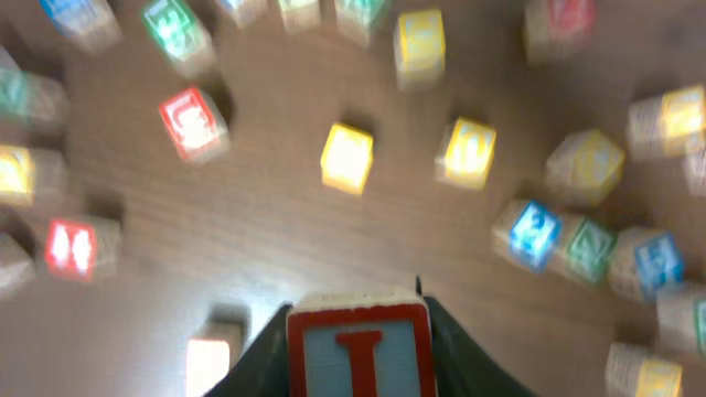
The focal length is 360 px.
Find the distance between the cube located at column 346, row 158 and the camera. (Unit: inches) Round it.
The cube located at column 346, row 158 sits about 10 in away.

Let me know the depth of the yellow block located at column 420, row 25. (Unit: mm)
Roughly 242 mm from the viewpoint.

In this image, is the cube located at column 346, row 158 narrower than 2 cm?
No

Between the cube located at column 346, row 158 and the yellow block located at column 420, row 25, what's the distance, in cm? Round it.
Around 10 cm.

